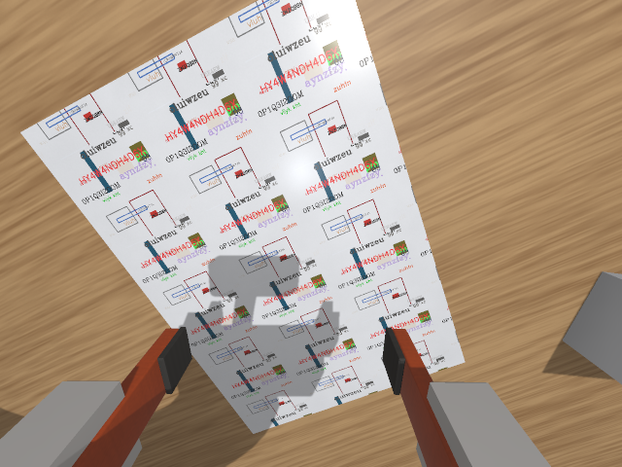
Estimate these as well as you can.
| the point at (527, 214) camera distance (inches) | 7 |
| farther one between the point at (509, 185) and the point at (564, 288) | point at (564, 288) |
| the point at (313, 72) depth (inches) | 6 |
